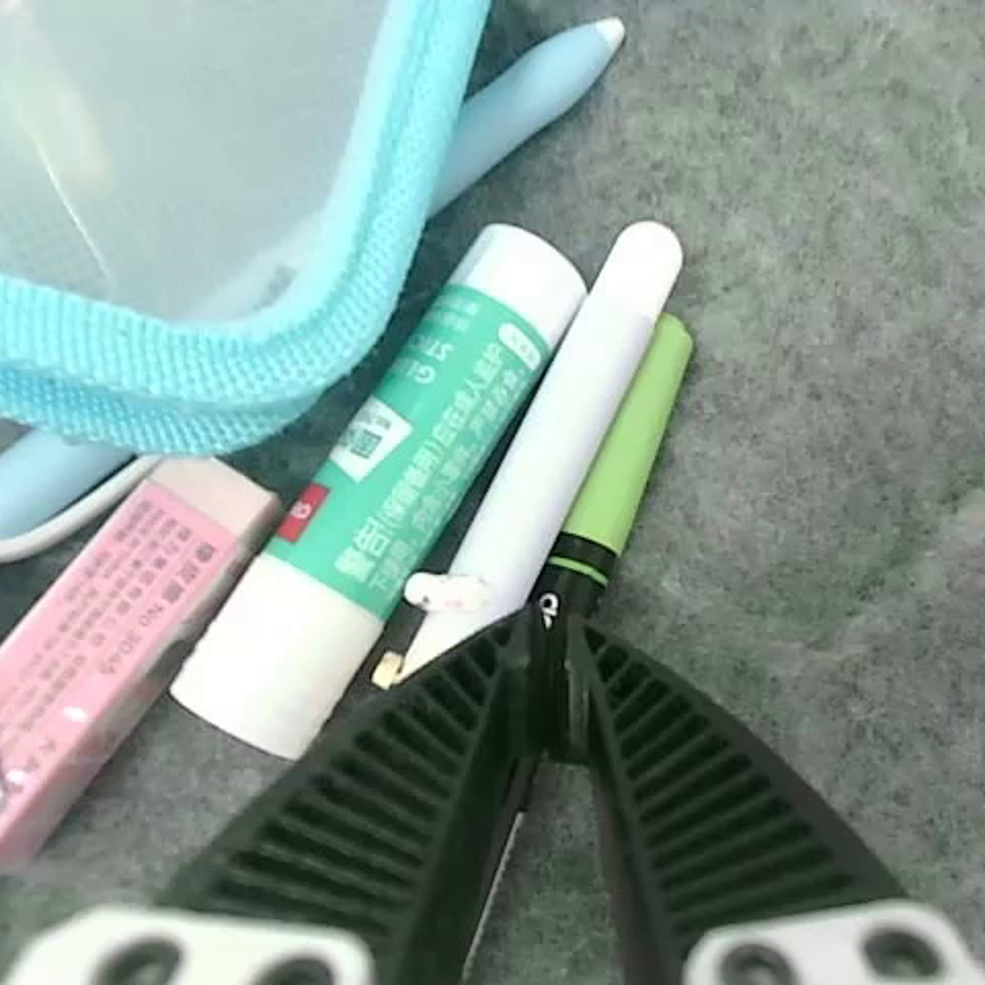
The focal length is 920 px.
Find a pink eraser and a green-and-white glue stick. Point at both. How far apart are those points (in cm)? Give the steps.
Pink eraser: at (93, 657), depth ≈ 12.2 cm
Green-and-white glue stick: at (411, 495), depth ≈ 13.7 cm
Difference in the image plane ≈ 4.3 cm
Depth difference = 13.7 - 12.2 = 1.5 cm
Total distance = √(difference in the image plane² + depth difference²) = √(4.3² + 1.5²) = 4.6 cm
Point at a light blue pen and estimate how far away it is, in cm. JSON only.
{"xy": [534, 85], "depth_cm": 16.1}
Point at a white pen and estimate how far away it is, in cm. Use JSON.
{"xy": [567, 431], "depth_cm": 14.4}
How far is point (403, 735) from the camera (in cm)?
10.6
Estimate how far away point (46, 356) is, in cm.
9.9
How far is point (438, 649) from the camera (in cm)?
13.6
